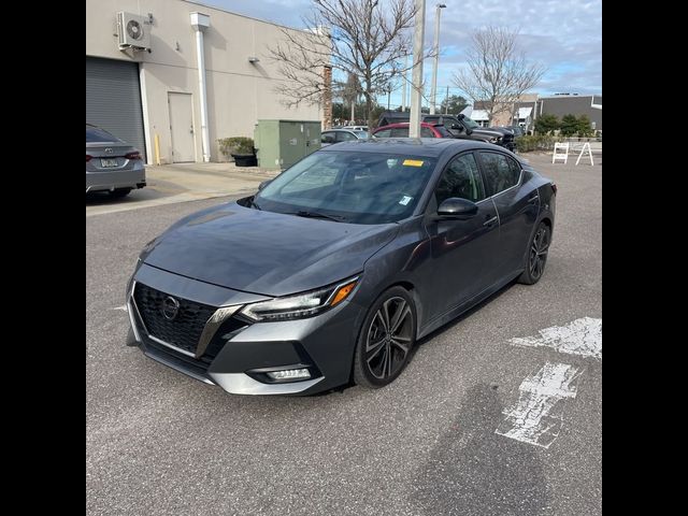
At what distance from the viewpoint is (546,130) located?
44406mm

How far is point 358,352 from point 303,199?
153 centimetres

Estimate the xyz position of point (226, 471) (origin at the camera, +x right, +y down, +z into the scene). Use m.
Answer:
(-0.58, 1.04, 2.57)

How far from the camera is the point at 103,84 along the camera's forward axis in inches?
669

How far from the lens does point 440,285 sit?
3752 mm

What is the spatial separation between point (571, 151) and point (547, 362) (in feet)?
108

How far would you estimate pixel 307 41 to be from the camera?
2280cm

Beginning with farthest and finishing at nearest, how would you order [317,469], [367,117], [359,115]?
[359,115], [367,117], [317,469]

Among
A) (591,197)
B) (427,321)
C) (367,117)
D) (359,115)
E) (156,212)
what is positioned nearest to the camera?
(427,321)

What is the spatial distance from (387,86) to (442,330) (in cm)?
1202

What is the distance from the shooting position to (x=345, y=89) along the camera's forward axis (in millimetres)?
16141

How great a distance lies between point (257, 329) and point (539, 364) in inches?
84.8

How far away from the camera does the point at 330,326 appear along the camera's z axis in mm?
2871

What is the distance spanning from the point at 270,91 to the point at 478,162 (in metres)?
19.9

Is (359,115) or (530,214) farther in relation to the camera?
(359,115)

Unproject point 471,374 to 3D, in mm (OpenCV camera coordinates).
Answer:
(868, 795, 3578)

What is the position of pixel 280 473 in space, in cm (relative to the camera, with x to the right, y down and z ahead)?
(-31, 105, 256)

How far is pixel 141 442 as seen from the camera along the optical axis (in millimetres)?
2801

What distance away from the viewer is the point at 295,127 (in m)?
17.0

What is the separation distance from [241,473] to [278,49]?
2066 cm

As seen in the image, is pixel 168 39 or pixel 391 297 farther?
pixel 168 39

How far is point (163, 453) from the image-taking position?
107 inches

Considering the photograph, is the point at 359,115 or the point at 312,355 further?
the point at 359,115
